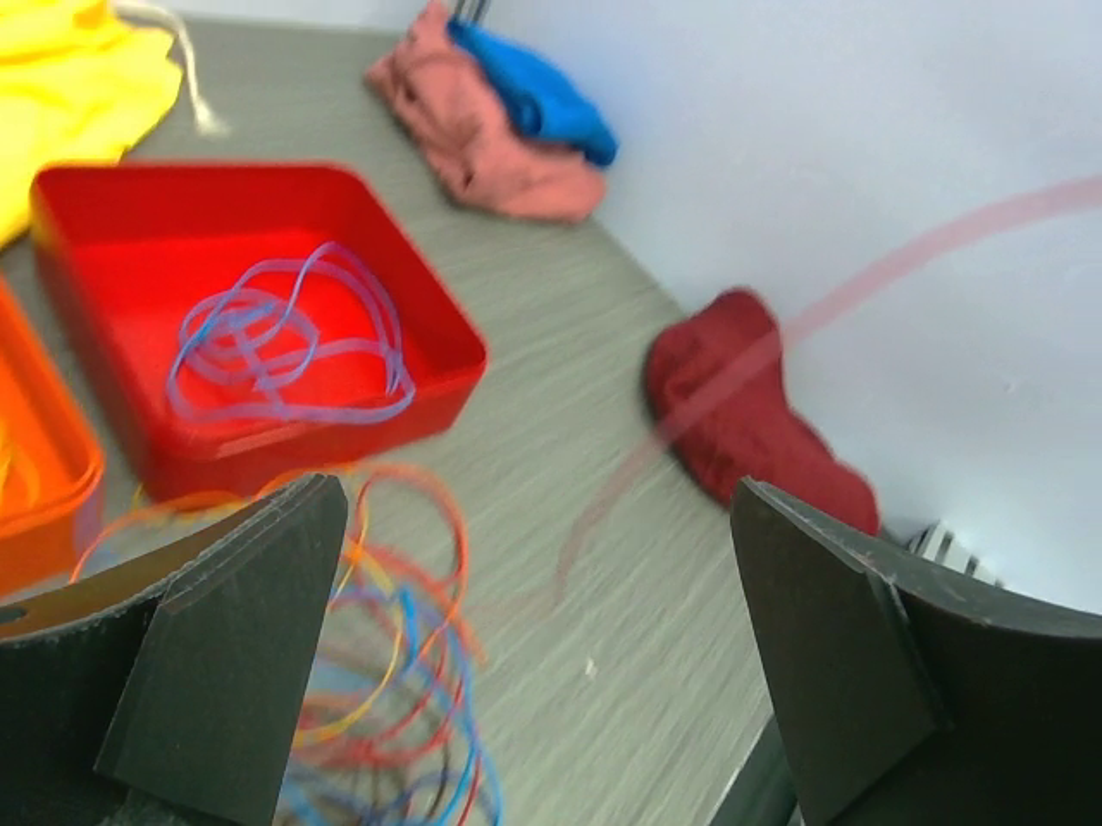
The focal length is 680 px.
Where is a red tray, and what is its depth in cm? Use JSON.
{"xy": [135, 240], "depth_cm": 39.0}
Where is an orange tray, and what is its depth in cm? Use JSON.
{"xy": [52, 460], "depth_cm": 29.6}
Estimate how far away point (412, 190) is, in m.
0.560
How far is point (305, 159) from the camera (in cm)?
51.9
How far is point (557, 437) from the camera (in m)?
0.464
